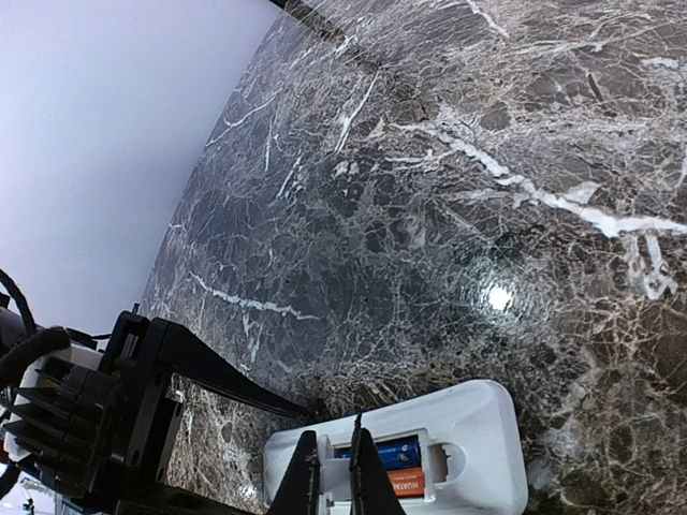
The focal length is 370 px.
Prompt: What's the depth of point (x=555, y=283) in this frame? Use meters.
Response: Somewhere near 0.108 m.

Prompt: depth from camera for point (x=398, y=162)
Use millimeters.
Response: Point (x=398, y=162) sits about 192 mm away.

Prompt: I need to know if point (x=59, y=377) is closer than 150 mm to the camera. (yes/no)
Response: yes

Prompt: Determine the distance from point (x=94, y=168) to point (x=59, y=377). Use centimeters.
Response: About 66.2 cm apart.

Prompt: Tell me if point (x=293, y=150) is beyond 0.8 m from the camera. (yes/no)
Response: no

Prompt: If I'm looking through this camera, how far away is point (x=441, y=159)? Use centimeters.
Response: Somewhere near 16.8 cm.

